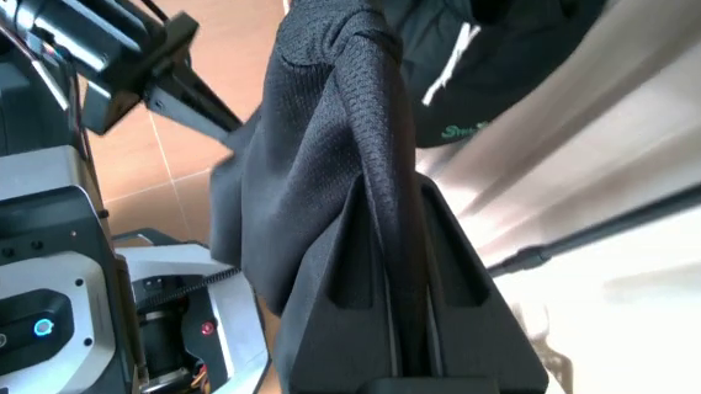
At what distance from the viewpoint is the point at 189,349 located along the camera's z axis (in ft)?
3.053

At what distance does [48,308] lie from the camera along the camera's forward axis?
39.7cm

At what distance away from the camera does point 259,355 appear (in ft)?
3.079

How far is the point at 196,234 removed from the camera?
1.206 m

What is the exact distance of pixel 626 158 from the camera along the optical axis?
0.654 metres

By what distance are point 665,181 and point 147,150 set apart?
1.314 metres

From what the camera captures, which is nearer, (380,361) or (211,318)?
(380,361)

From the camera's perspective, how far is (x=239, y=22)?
1495 millimetres

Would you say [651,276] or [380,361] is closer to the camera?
[380,361]

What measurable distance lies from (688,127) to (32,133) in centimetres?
82.5

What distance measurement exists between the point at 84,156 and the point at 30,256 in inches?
4.56

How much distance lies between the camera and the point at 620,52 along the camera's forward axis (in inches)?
22.65

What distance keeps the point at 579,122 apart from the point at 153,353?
103.2 cm

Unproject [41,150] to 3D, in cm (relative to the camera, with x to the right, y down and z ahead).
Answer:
(-32.7, -4.9, 42.4)

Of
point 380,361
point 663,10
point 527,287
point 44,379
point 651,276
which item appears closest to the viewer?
point 380,361

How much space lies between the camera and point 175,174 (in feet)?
4.100

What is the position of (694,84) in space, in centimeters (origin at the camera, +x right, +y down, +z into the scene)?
(45.5, -14.9, 50.7)

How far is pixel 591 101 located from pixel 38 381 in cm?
82.6

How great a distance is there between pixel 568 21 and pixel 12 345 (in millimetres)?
768

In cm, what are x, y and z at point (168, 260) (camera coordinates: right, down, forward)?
(-43.6, 15.3, 95.6)

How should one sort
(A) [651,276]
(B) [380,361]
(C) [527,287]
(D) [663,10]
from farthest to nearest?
(C) [527,287] > (A) [651,276] > (D) [663,10] > (B) [380,361]

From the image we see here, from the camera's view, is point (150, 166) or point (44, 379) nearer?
point (44, 379)

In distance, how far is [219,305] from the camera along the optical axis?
37.40 inches
